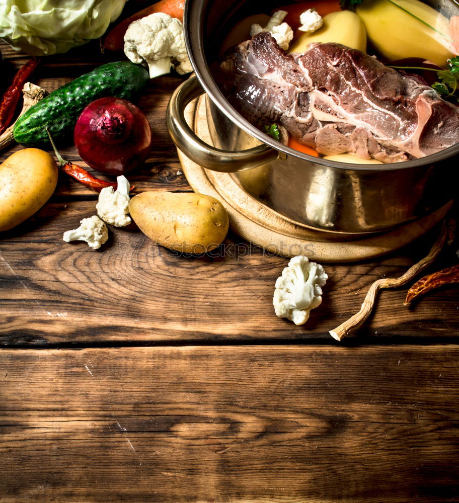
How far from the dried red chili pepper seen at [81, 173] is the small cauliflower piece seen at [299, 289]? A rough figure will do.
About 22 centimeters
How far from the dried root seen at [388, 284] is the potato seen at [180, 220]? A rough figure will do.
About 18 centimeters
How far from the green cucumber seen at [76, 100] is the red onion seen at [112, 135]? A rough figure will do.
About 6 centimeters
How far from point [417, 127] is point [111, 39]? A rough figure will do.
About 30 centimeters
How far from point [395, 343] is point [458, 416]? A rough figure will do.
About 8 centimeters
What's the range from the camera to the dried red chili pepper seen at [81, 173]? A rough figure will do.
About 63 centimeters
